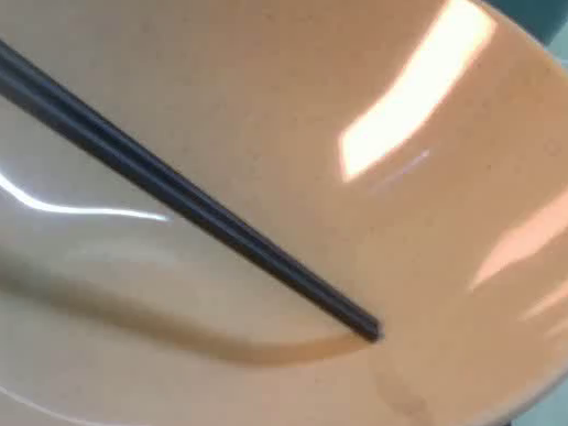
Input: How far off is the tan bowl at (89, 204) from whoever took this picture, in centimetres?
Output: 30.5
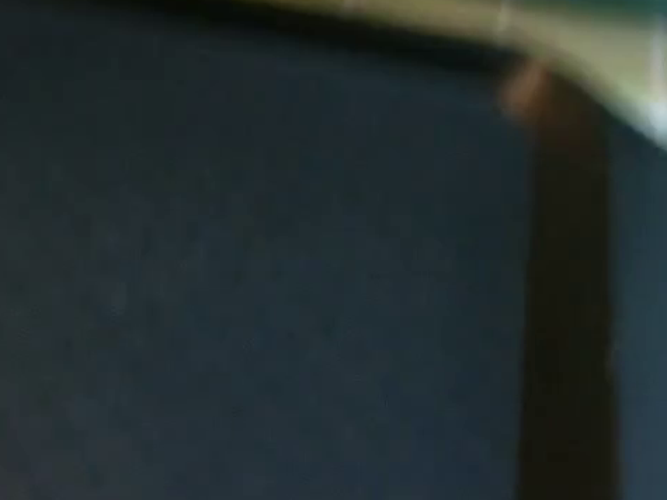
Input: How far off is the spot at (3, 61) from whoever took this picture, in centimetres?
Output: 35.5
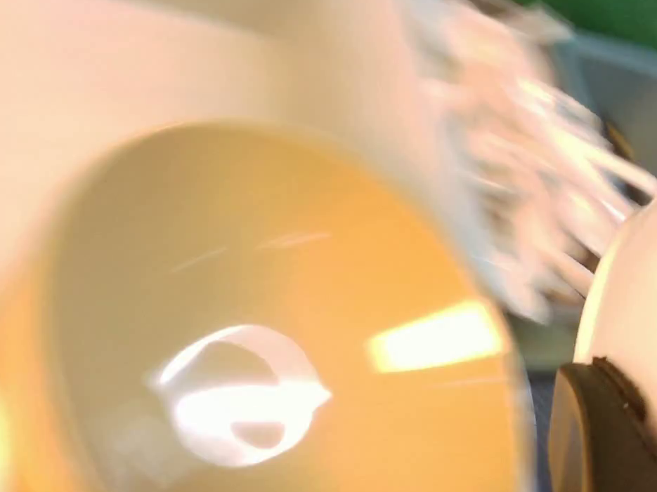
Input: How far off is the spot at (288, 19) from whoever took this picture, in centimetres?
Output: 51.8
